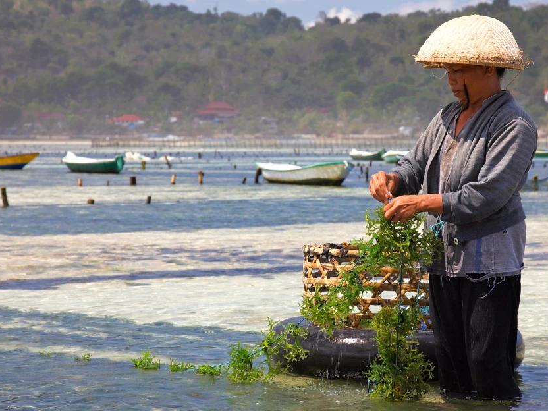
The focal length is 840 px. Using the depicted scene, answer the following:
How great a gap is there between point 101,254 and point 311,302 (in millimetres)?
10831

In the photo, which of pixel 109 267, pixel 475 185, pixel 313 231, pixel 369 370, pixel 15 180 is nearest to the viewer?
pixel 475 185

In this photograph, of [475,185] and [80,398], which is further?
[80,398]

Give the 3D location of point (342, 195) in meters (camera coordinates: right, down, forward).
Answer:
(3.05, -0.42, 37.05)

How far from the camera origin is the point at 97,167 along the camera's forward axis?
189 feet

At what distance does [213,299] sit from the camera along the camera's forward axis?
10.6 meters

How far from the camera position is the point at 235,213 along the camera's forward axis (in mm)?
27445

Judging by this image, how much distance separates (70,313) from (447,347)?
5.79 metres

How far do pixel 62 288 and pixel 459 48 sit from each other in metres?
8.19

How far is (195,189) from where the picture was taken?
1673 inches

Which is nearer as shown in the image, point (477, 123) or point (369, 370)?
point (477, 123)

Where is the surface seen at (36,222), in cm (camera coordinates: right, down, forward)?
(-652, 48, 2299)

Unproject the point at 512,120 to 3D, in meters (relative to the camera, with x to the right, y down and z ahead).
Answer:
(1.24, -0.45, 4.36)

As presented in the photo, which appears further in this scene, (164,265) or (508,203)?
(164,265)

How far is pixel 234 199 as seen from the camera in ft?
114

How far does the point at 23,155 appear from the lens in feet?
190

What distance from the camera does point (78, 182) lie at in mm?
42931

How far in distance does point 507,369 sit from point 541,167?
71798 millimetres

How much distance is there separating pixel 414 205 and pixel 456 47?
34.0 inches

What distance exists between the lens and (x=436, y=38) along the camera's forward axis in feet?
14.9

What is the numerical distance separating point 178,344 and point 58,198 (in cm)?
2720

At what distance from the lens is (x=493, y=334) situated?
4.46 meters

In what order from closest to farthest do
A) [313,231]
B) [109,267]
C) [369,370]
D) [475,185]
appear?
[475,185]
[369,370]
[109,267]
[313,231]
